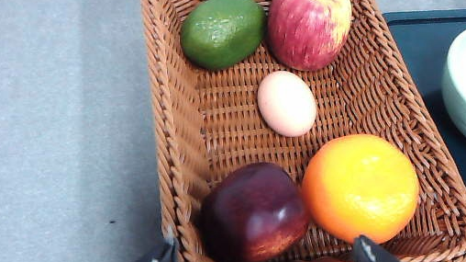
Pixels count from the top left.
Operator: Should a centred tool travel towards or away from the right side of the frame to grab the red-yellow apple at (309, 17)?
(1) towards (2) away from
Robot: 1
Operator: Knock the green fruit at (222, 32) into the red-yellow apple: which way does the red-yellow apple go on camera, left or right?
(1) right (2) left
Robot: 1
Operator: In which direction, rightward or leftward from the camera, would a sideways sweep of the orange at (360, 184) bring it into contact with the egg at (287, 106)?
(1) leftward (2) rightward
Robot: 1
Operator: If the picture were mirrored top-to-bottom, would the red-yellow apple then sit nearer the bottom edge than the egg at (287, 106)?
(1) yes (2) no
Robot: 1
Operator: If pixels are streamed from the bottom row upward, does the orange at (360, 184) arrive after the green fruit at (222, 32)?
(1) yes (2) no
Robot: 2
Operator: Counting items across the picture from one side, which side, right or left, should you count from for the green fruit at (222, 32) to be counted after the orange at (360, 184)?
(1) right (2) left
Robot: 1
